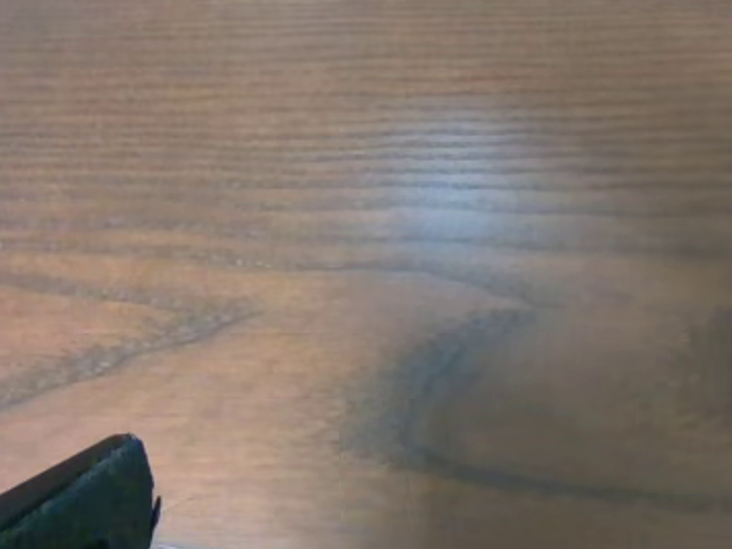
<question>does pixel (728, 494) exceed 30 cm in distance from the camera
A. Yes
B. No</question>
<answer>B</answer>
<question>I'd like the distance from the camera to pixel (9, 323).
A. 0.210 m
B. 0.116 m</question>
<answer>A</answer>
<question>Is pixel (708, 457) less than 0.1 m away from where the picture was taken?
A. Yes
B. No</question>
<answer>B</answer>
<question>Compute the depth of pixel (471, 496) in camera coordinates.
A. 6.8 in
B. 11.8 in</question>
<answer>A</answer>
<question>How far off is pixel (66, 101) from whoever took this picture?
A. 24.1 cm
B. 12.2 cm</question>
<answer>A</answer>
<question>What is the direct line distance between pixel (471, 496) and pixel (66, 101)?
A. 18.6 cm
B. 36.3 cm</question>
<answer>A</answer>
